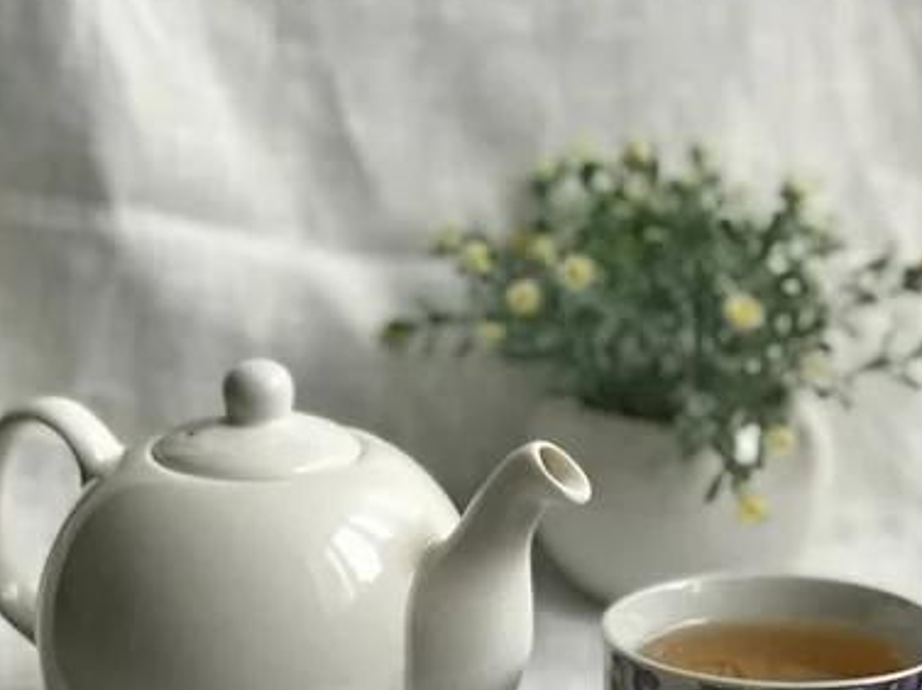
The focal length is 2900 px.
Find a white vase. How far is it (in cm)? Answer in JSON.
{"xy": [673, 505], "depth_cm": 128.4}
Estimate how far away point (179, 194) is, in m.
1.386
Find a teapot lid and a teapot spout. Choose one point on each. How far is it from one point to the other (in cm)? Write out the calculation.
Teapot lid: pixel (258, 434), depth: about 106.5 cm
Teapot spout: pixel (483, 595), depth: about 104.0 cm
Gap in the image plane: about 10.0 cm
Depth gap = 106.5 - 104.0 = 2.5 cm
Straight-line distance = sqrt(gap in the image plane^2 + depth gap^2) = sqrt(10.0^2 + 2.5^2) = 10.3 cm
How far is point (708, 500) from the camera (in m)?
1.284
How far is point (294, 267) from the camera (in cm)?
140.8
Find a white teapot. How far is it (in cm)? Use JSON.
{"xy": [267, 605], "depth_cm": 102.2}
